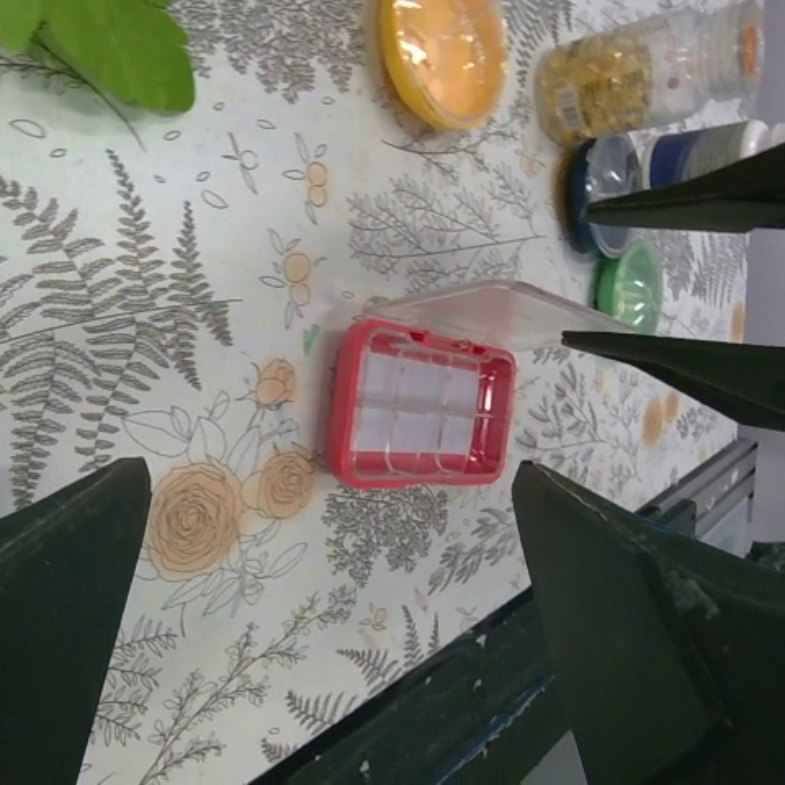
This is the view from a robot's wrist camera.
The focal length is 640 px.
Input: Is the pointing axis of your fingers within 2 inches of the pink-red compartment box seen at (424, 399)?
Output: nope
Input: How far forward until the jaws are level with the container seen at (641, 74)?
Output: around 23.2 centimetres
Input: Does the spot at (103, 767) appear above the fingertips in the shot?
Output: nope
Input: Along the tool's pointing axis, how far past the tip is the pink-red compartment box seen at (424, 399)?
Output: around 10.3 centimetres
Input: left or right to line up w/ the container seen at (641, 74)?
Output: right
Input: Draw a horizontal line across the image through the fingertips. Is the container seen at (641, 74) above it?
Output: yep
